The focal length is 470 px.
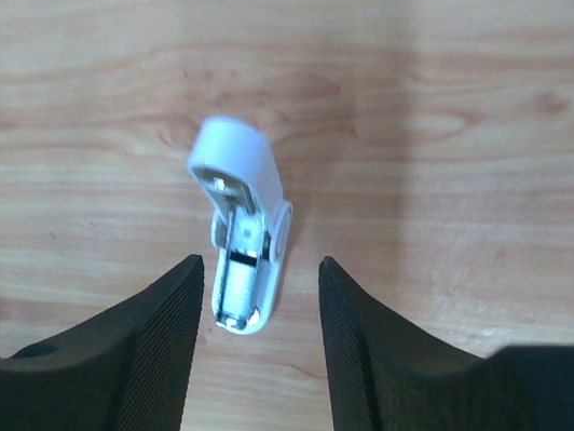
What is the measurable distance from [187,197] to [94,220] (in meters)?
0.052

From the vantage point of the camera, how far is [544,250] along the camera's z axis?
184 mm

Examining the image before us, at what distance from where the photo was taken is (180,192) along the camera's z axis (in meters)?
0.213

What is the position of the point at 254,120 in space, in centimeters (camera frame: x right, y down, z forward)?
(-1.4, -4.1, 19.9)

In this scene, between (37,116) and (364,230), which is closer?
(364,230)

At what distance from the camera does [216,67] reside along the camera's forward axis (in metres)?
0.197

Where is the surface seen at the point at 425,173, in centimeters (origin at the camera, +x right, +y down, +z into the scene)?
(5.6, -1.7, 18.8)

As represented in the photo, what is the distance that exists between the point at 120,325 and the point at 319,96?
5.20 inches

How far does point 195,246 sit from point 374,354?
0.508ft

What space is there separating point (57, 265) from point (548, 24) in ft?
0.798

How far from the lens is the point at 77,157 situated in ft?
0.725

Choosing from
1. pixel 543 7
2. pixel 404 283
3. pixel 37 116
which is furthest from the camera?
pixel 37 116

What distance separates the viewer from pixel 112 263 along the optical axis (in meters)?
0.228

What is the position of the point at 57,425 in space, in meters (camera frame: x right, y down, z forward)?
(-0.027, 0.024, 0.054)

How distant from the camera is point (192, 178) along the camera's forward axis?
21.0 cm

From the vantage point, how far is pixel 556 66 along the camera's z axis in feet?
0.558

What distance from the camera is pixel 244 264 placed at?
0.186 meters

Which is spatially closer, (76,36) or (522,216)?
(522,216)

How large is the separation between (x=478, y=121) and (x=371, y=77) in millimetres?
45

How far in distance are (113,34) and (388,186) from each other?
0.455 feet

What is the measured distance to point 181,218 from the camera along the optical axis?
21.5 centimetres

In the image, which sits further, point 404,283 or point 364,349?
point 404,283

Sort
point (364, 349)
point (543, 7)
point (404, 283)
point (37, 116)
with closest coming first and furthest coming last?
point (364, 349) → point (543, 7) → point (404, 283) → point (37, 116)
